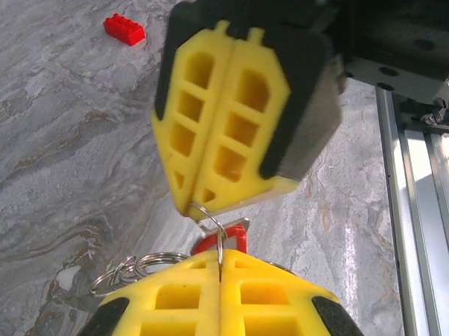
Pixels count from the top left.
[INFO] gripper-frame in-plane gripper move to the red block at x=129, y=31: 13.9 centimetres to the left, 5.5 centimetres up
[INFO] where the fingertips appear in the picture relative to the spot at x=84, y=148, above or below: below
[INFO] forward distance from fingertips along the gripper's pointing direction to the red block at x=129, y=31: 42.2 centimetres
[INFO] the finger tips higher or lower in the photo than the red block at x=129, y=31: lower
